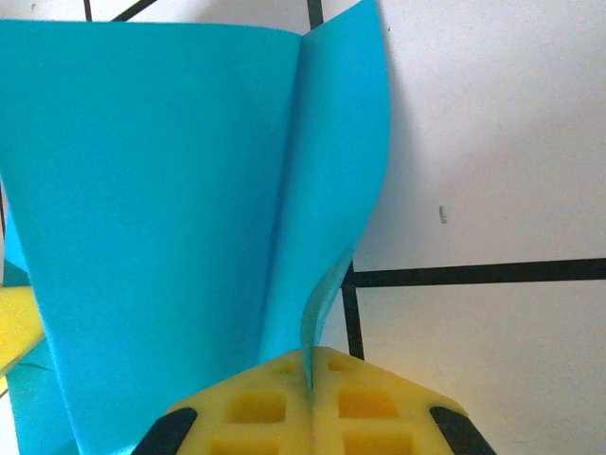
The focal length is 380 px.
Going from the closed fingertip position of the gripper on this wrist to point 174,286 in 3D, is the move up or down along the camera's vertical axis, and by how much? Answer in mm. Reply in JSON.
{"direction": "up", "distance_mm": 20}

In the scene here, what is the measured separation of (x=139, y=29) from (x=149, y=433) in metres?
0.081

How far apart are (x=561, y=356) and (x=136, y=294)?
3.79 inches

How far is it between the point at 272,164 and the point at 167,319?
0.165 feet

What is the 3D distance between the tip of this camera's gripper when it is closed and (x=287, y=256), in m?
0.030

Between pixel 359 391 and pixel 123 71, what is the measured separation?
3.29 inches

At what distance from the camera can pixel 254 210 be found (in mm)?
101

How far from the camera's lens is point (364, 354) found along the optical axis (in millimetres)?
94

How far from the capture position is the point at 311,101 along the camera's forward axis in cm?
9.6

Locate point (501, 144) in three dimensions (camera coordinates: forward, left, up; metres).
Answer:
(0.075, -0.040, 0.018)

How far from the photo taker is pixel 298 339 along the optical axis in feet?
0.335

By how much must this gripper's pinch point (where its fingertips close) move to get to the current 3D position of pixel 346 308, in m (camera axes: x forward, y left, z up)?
(0.003, -0.009, 0.015)

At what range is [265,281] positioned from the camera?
0.349 ft

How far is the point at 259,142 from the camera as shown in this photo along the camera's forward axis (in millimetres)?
98

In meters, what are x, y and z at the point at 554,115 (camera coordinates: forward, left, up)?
(0.070, -0.048, 0.022)

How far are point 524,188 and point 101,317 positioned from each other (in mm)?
102

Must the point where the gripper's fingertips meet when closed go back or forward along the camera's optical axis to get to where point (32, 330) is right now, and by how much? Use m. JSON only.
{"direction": "forward", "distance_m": 0.020}

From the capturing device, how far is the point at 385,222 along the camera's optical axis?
89 millimetres

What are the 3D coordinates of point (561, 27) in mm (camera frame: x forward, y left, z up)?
(69, -48, 38)

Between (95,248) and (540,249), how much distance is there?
9.8cm

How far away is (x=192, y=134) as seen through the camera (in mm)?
91

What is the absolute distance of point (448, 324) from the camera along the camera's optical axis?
0.083 m

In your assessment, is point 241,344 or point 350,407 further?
point 241,344

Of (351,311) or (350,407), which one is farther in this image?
(351,311)

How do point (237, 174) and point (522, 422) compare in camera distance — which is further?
point (237, 174)
